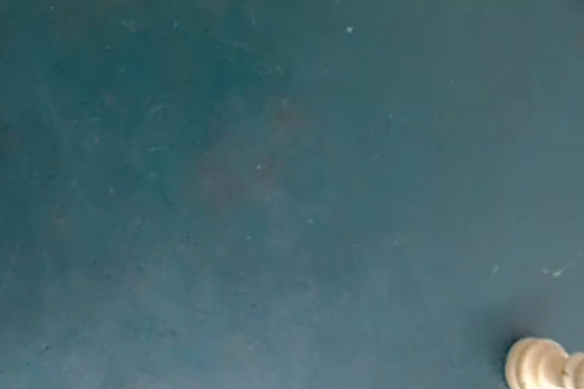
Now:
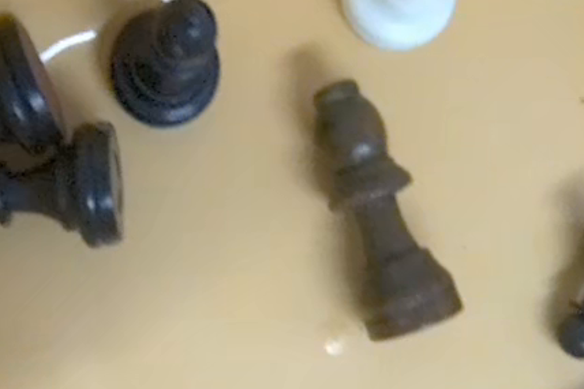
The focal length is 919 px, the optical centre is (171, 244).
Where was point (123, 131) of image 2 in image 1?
out of view
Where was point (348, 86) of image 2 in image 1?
out of view
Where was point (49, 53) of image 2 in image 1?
out of view
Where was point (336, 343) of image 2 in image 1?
out of view
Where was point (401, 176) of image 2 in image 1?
out of view
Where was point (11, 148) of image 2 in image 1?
out of view
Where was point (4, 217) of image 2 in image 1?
out of view
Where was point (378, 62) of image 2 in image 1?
out of view
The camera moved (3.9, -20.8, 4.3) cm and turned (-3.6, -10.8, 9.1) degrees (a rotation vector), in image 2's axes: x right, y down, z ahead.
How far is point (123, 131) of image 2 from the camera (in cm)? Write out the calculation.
In image 1: out of view, so can't triangulate
Depth by eye ≈ 16.0 cm
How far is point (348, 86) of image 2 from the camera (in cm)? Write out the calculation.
In image 1: out of view, so can't triangulate
Depth by eye ≈ 15.9 cm
